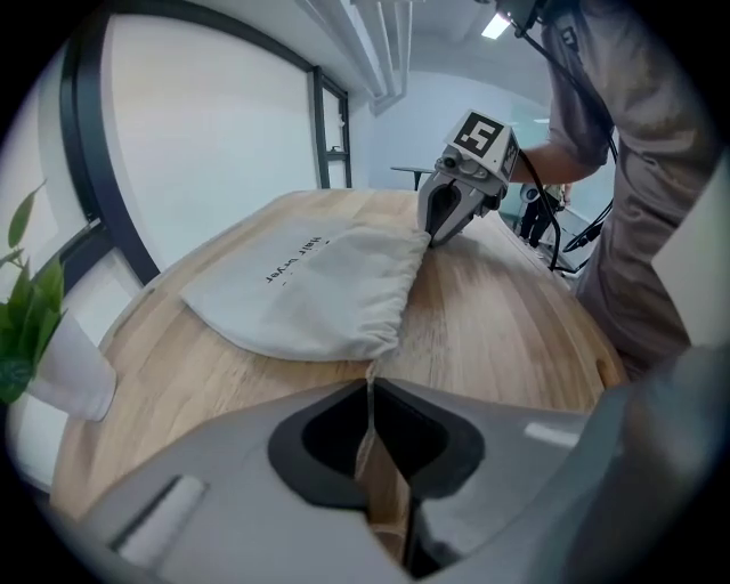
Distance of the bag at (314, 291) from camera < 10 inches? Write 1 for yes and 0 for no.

1

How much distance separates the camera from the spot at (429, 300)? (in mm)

167 millimeters

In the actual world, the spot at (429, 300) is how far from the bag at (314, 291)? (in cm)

11.3 centimeters

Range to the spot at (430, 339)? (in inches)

5.3 inches

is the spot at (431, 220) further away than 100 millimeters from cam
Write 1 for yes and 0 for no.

1

